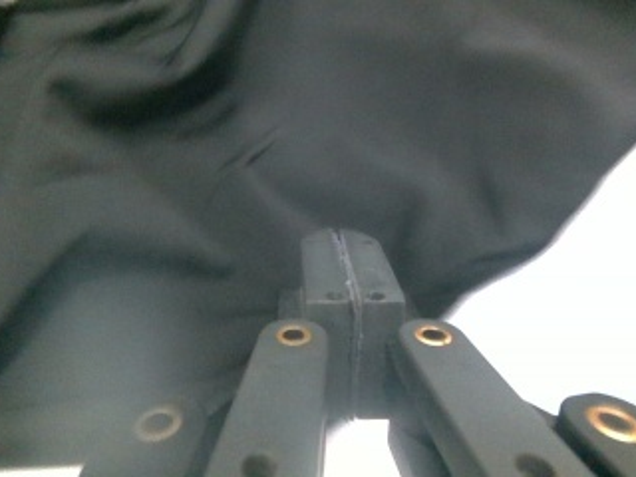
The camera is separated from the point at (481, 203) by 13.8 centimeters.
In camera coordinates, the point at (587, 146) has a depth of 14.7 centimeters.
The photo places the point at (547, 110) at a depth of 15.4 centimeters.
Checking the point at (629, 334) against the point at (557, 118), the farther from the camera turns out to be the point at (557, 118).
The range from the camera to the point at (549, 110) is 15.4 centimeters.
